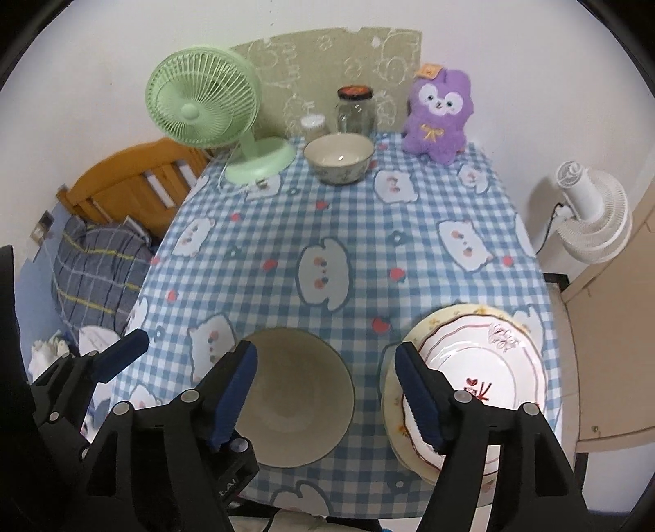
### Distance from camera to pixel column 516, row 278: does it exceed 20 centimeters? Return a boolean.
true

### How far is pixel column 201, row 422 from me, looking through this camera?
about 6.8 centimeters

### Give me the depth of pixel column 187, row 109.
about 28.8 centimeters

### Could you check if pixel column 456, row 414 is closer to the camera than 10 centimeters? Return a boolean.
true

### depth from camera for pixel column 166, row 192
about 71.4 centimeters

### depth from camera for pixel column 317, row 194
about 44.5 centimeters

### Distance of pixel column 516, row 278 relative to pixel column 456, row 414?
about 35.4 centimeters

